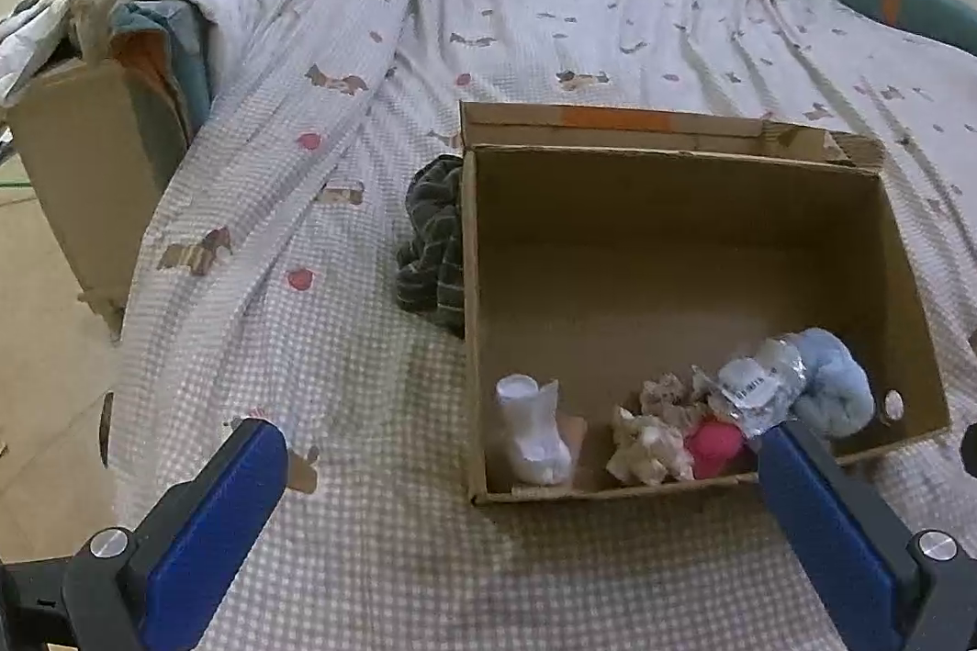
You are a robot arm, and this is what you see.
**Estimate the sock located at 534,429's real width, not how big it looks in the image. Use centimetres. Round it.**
Close to 3 cm.

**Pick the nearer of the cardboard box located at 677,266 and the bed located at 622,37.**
I'd say the cardboard box.

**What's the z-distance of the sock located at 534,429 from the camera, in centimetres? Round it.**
About 29 cm.

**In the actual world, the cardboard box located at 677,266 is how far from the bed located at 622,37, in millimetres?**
Just about 644 mm.

